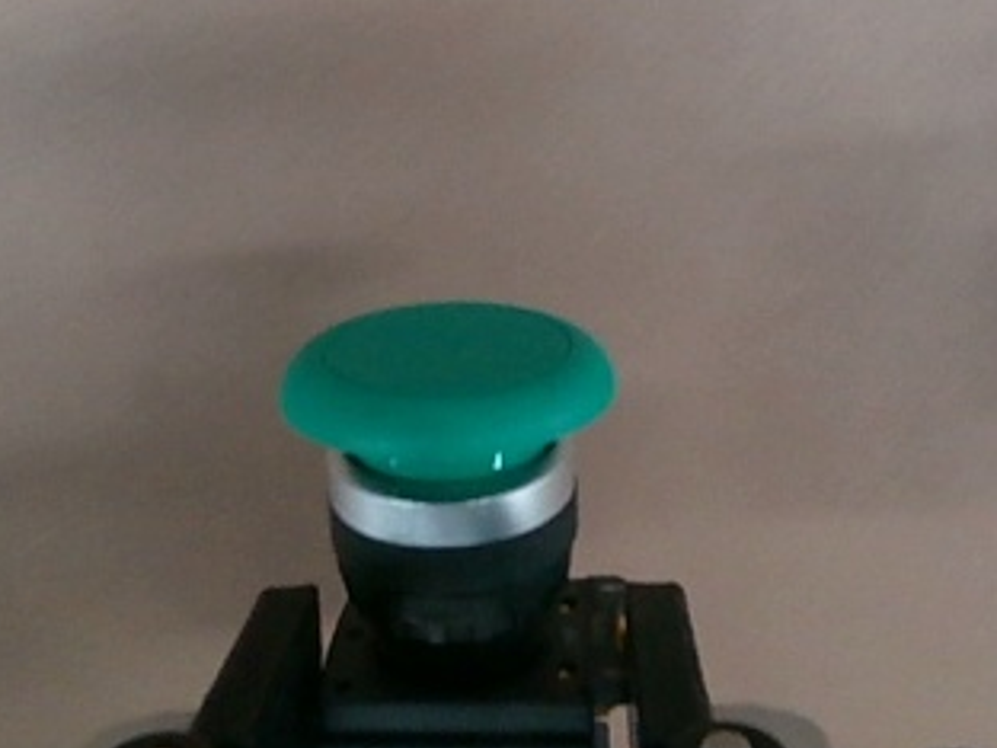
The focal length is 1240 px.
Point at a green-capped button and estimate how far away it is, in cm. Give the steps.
Pixel: (448, 394)
Edges: (298, 430), (601, 351)
Apparent size = √((601 − 298)² + (430 − 351)²) = 313 px
Physical size ≈ 3.6 cm
Distance = focal length × physical size / apparent size = 1240 × 3.6 / 313 = 14.3 cm
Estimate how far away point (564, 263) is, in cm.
24.8
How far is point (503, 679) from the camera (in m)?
0.145
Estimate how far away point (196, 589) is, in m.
0.268
